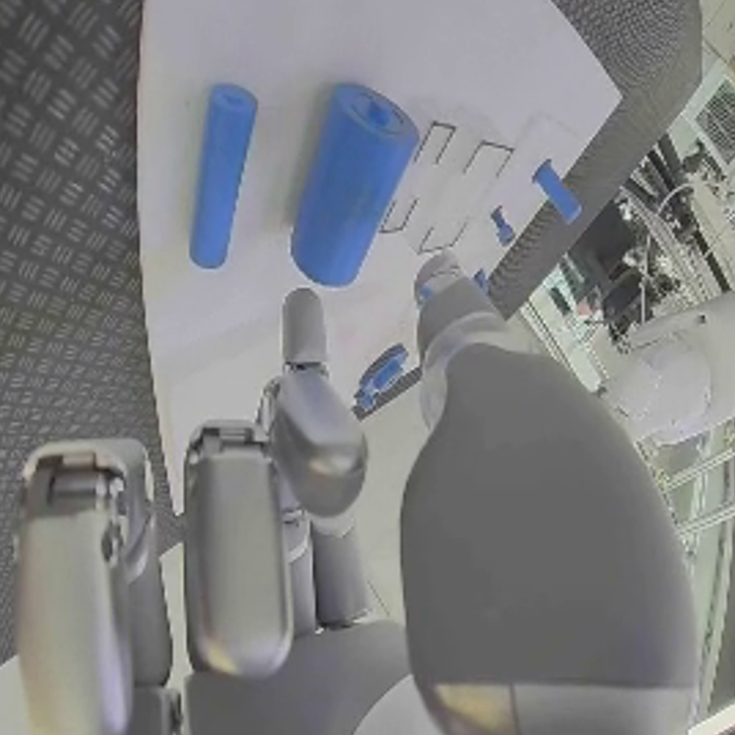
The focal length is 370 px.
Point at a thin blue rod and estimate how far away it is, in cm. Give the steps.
Position in the image: (223, 174)
Edges: (210, 268), (234, 86)
Size in pixels = √((234 - 210)² + (268 - 86)²) = 184 px
True size ≈ 5.1 cm
Distance = focal length × true size / size in pixels = 370 × 5.1 / 184 = 10.3 cm
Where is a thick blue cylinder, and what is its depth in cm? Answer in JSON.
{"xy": [352, 179], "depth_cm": 12.2}
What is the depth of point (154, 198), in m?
0.103
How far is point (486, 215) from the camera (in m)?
0.270
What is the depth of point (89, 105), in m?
0.069
